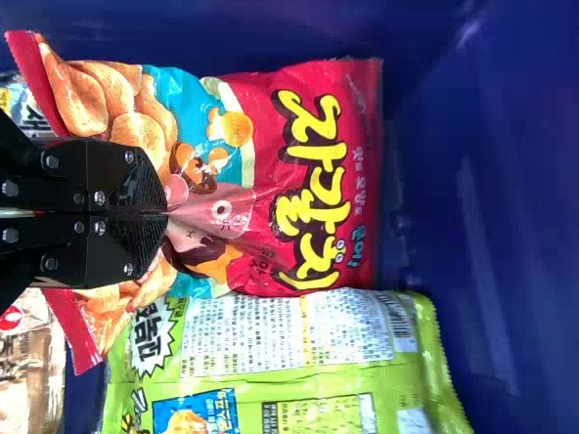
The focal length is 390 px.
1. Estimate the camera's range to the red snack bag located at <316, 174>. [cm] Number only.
24.7
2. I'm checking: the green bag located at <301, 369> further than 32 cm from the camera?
No
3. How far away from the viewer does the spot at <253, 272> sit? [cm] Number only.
24.8
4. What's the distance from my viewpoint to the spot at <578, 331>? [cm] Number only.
19.0
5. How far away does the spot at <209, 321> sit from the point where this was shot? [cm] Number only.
24.3
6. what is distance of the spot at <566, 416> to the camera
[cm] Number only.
19.7
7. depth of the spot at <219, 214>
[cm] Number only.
22.2
